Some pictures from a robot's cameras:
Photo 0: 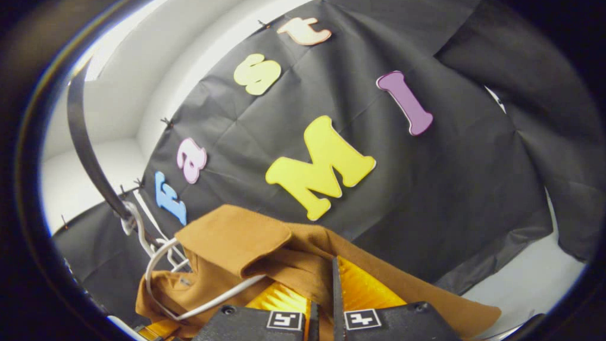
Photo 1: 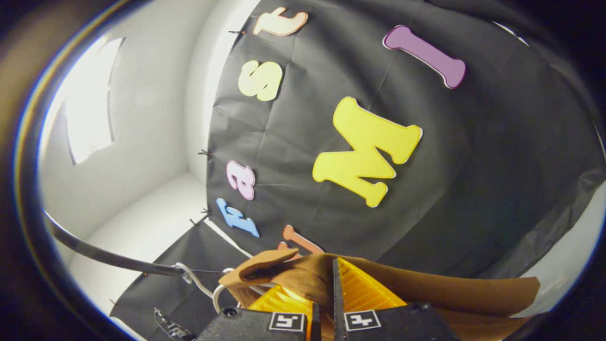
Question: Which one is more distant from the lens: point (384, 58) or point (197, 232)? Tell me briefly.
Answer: Point (197, 232), I'd say.

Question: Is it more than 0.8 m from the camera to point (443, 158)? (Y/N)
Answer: N

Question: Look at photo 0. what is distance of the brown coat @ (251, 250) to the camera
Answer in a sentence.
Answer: Its depth is about 0.109 m.

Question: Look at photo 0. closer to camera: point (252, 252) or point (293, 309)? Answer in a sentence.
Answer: Point (293, 309) is in front.

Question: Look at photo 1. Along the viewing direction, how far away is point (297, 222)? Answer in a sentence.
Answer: The camera is 0.808 m from point (297, 222).

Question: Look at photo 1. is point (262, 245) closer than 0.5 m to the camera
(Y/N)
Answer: N

